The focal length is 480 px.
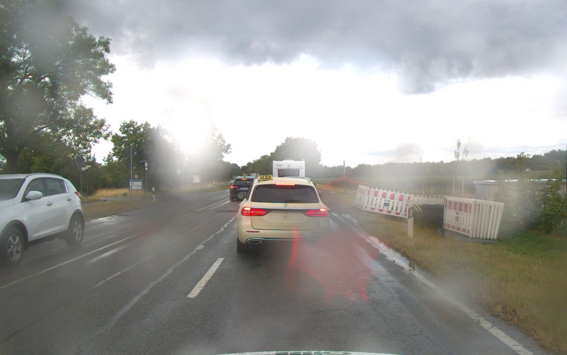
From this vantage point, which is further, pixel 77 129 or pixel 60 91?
pixel 77 129

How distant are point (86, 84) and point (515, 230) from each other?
1020 inches

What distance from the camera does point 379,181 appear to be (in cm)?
5459

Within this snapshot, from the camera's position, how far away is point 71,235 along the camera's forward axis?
1064 centimetres

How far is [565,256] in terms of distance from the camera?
10.8m

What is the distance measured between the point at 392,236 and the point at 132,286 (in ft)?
22.2

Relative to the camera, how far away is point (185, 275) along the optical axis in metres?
7.31

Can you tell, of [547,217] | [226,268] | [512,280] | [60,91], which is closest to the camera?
[512,280]

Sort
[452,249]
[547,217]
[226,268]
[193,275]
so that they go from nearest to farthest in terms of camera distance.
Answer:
[193,275], [226,268], [452,249], [547,217]

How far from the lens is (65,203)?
10530mm

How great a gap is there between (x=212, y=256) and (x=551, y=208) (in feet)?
32.3

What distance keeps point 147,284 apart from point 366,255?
14.0 ft

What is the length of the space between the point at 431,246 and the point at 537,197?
641cm

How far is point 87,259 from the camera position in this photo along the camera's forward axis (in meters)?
9.03

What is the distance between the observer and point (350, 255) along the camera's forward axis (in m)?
9.00

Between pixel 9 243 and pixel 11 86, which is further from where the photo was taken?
pixel 11 86

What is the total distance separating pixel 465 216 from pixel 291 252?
7.54 meters

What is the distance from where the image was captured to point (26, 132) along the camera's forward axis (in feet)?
92.8

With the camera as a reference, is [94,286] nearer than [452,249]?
Yes

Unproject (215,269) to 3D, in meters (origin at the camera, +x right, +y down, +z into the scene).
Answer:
(-1.19, 1.48, 7.86)

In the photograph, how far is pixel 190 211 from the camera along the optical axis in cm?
2176

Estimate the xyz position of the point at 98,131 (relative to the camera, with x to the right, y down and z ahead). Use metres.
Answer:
(-13.25, -2.86, 33.35)

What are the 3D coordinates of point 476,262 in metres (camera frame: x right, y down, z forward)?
(2.97, 1.31, 7.53)
